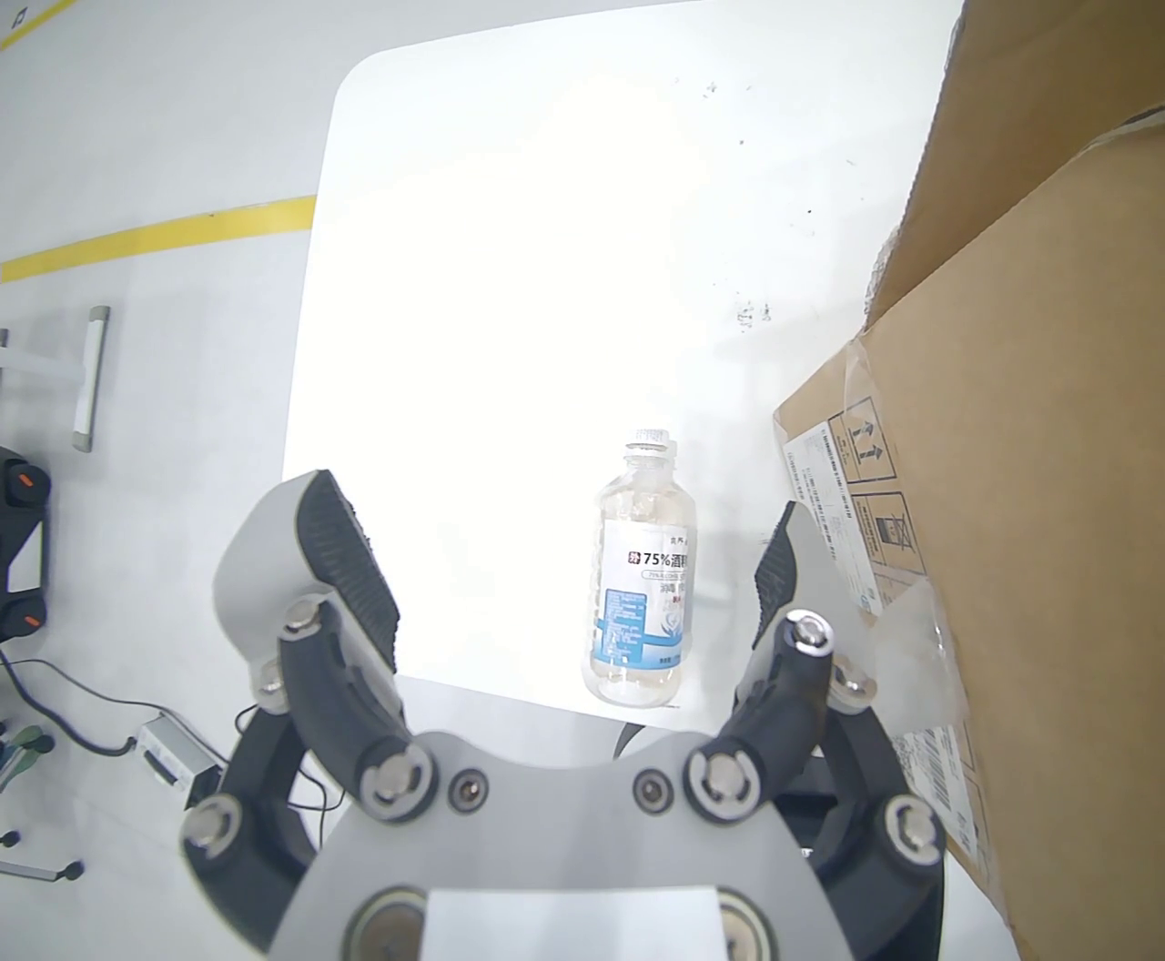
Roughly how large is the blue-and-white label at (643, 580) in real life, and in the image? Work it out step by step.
Real span ≈ 9.0 cm
Opposite edges: (636, 669), (648, 523)
Apparent span = √((648 − 636)² + (669 − 523)²) = 146 px
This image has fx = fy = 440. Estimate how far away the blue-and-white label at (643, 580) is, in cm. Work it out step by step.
Depth = focal length × real span ÷ apparent span = 440 × 9.0 ÷ 146 = 27.1 cm
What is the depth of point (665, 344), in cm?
33.5
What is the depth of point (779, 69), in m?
0.322
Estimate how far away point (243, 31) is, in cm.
124.4
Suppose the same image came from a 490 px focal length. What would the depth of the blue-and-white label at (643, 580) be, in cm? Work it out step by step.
Depth = focal length × real span ÷ apparent span = 490 × 9.0 ÷ 146 = 30.2 cm
